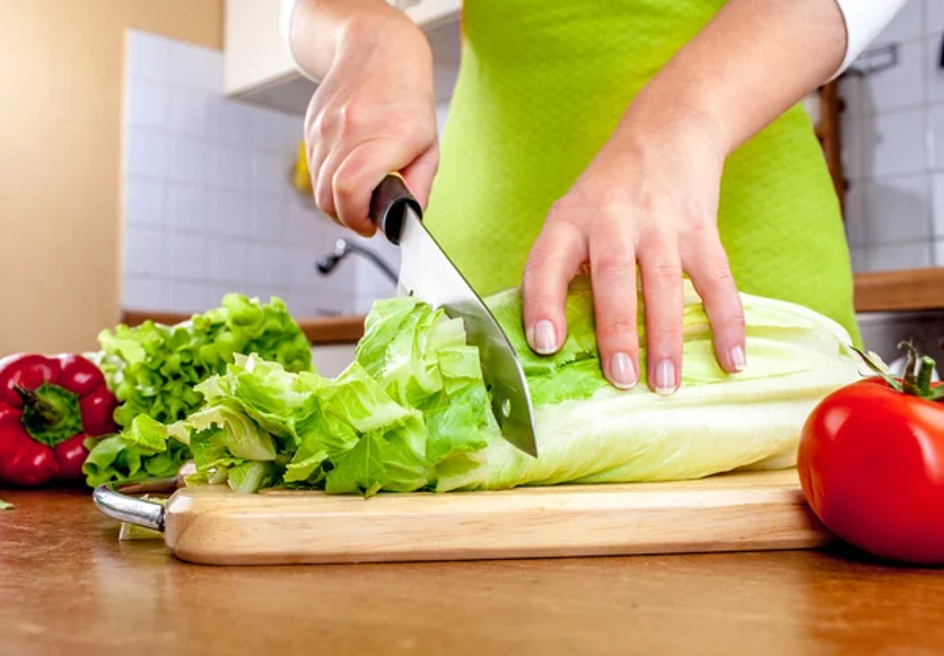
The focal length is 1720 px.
Query: Less than 50 cm between the lens and pixel 604,350? Format: JSON
Result: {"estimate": false}
Query: I'd like the distance from the camera to the knife. Give it in cm. Format: JSON
Result: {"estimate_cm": 95.2}
Query: Roughly how far is the knife at 455,302 from the lettuce at 457,423 in the actual scene? Give it in cm. Format: JSON
Result: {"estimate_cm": 8.6}
Query: How far off is the cutting board at 496,521 from pixel 356,93? Give it in cm. Format: JSON
Result: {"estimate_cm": 32.7}
Query: From where this photo was taken, how far away is pixel 796,173? Give it in cm. Format: JSON
Result: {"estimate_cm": 116.0}
Query: What's the depth of the cutting board at 496,521 in this frame? Give it in cm. Format: JSON
Result: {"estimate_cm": 85.7}
